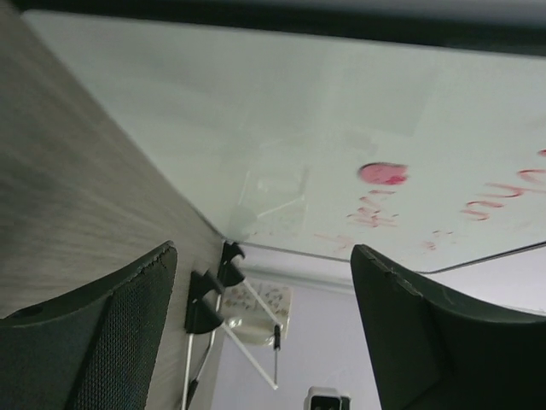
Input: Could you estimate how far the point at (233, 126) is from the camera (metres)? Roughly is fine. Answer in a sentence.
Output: The estimated depth of the point at (233, 126) from the camera is 0.16 metres.
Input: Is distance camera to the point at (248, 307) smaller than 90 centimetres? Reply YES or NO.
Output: YES
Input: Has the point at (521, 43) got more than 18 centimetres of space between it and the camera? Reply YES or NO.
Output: NO
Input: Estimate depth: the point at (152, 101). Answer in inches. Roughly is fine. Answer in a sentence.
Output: The point at (152, 101) sits 6 inches from the camera.
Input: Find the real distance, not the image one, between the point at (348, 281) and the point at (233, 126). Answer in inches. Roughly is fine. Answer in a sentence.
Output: Measured in 3D, the distance from the point at (348, 281) to the point at (233, 126) is 27 inches.
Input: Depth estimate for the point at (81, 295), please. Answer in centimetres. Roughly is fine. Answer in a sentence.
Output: The z-distance from the camera to the point at (81, 295) is 9 centimetres.
